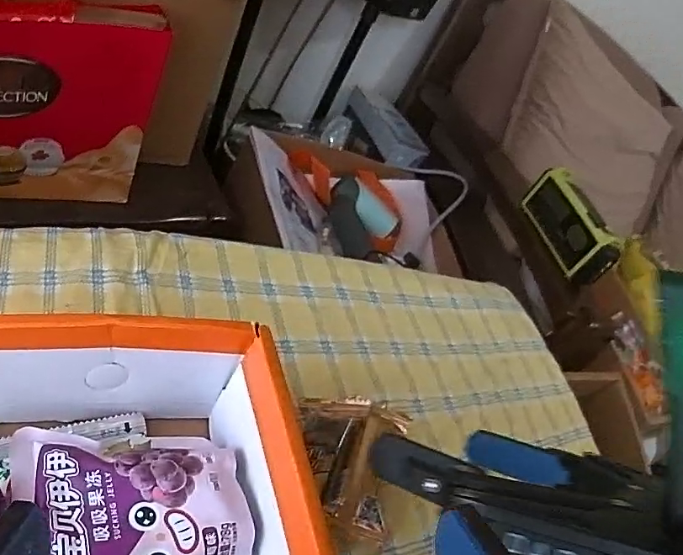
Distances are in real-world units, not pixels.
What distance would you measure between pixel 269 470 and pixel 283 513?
1.9cm

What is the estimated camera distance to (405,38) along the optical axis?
3.512 feet

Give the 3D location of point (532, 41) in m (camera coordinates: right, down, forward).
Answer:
(0.398, -0.479, 0.922)

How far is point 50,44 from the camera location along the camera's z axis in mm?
413

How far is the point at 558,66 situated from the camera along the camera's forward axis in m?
0.900

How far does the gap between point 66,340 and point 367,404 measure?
17.2 cm

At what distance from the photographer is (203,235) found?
65.9cm

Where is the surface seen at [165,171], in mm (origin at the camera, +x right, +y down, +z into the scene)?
(-237, -153, 681)

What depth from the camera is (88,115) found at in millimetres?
494

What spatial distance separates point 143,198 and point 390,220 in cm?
36.1

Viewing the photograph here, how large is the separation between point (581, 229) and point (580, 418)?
31.3cm

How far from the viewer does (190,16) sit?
1.772 feet

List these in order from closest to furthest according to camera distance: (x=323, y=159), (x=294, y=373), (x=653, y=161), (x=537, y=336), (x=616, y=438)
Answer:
1. (x=294, y=373)
2. (x=537, y=336)
3. (x=616, y=438)
4. (x=323, y=159)
5. (x=653, y=161)

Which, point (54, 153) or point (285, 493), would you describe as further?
point (54, 153)

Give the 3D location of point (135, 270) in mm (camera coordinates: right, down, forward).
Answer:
(-125, -7, 299)

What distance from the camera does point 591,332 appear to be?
62.2cm

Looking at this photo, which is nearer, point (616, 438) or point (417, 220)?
point (616, 438)

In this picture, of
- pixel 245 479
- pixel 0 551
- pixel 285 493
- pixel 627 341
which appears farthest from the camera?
pixel 627 341

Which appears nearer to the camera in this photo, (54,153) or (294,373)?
(294,373)

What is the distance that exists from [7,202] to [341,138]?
0.580 m

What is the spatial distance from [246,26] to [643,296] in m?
1.006

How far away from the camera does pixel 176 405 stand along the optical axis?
0.235m

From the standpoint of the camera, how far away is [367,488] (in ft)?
0.830
